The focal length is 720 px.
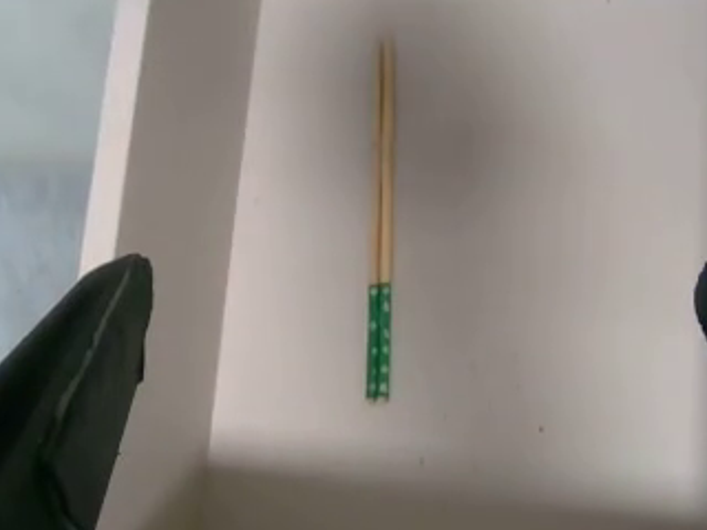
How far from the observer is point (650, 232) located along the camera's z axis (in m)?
0.445

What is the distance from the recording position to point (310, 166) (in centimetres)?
49.2

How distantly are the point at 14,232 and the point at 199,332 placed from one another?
650 mm

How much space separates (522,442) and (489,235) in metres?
0.131

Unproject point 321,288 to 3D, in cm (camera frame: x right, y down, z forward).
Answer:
(-2.1, 1.5, 47.5)

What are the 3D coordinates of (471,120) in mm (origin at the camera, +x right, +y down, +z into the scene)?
(78, -95, 481)

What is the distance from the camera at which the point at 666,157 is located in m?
0.454

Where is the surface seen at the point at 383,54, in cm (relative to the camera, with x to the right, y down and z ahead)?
(2.0, -14.3, 50.0)

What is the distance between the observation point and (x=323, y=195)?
19.16 inches

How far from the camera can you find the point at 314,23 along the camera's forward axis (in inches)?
20.17

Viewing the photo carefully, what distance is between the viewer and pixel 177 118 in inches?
15.91

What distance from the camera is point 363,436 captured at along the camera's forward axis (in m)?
0.451

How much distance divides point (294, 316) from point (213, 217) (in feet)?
0.269

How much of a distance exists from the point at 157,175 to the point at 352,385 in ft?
0.574

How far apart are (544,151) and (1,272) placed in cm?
78.5

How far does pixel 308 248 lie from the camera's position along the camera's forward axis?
0.481 meters

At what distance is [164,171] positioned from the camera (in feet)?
1.290

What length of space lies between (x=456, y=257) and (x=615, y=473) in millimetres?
162
